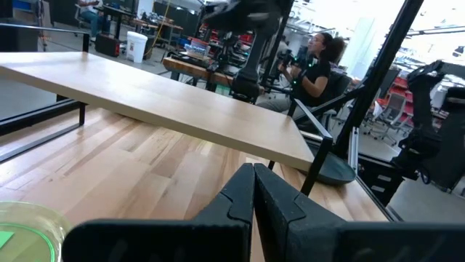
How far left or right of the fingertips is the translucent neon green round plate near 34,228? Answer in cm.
Left 23.0 centimetres
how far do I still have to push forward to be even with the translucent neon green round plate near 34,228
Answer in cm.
10.7 centimetres
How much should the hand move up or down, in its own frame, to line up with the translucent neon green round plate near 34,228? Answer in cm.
Down 13.0 centimetres
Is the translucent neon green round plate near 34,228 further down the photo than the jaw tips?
Yes
